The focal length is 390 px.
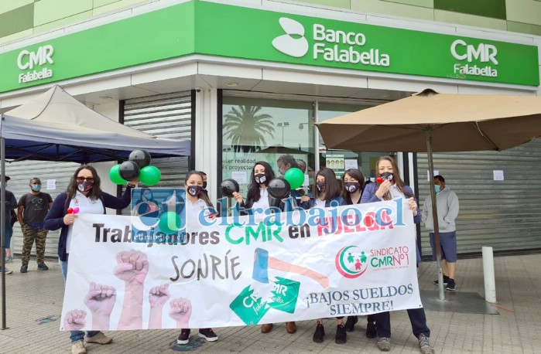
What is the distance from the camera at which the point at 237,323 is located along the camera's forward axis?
11.8ft

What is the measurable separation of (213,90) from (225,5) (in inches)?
64.8

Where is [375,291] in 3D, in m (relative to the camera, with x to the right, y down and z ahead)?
(1.02, 1.11, 3.74)

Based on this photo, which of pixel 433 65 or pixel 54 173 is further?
pixel 54 173

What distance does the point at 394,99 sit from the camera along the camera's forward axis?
874 cm

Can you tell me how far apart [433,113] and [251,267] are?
286cm

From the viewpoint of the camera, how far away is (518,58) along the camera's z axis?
849 cm

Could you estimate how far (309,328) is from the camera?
445cm

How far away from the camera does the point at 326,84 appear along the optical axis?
7.42 m

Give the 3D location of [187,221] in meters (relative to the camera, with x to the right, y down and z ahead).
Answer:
(-0.82, 0.44, 3.81)

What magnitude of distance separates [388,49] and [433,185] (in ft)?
11.2

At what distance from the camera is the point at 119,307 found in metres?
3.57

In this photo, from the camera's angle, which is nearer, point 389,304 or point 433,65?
point 389,304

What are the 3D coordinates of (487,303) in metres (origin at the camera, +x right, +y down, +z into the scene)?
(3.01, 1.75, 5.33)

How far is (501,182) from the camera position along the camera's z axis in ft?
31.3

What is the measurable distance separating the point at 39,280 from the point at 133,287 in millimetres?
4782

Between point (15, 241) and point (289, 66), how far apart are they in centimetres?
868

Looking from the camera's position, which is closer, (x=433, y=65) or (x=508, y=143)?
(x=508, y=143)

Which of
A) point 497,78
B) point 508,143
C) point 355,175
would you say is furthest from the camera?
point 497,78

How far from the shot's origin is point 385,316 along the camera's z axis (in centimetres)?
381

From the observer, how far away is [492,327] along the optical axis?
4.45m

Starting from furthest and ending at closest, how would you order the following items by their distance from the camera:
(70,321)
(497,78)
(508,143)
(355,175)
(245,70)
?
(497,78) → (245,70) → (508,143) → (355,175) → (70,321)

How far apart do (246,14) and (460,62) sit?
4583mm
